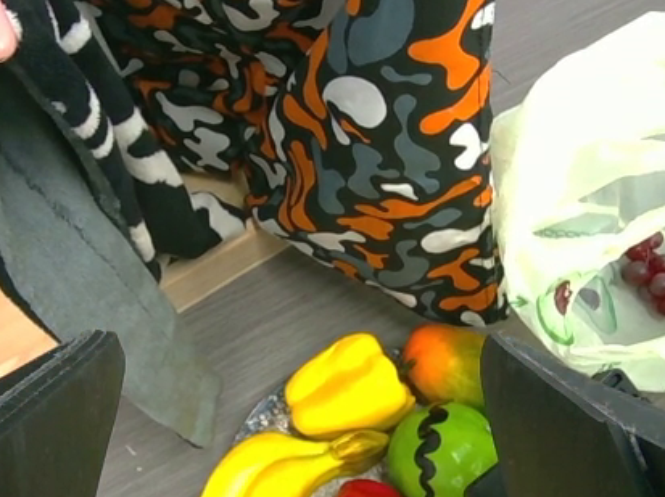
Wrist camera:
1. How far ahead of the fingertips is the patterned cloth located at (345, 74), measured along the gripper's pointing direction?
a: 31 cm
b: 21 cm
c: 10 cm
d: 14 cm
b
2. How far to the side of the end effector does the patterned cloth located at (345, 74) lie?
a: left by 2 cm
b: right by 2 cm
b
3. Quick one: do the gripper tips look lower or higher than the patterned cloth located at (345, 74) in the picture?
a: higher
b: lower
b
